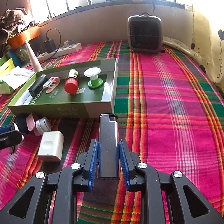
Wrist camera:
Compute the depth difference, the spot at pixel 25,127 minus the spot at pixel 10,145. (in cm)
Looks like 7.1 cm.
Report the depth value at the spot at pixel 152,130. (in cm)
Depth: 15.7 cm.
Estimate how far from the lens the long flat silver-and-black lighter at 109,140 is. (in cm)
Somewhere near 12.2 cm.
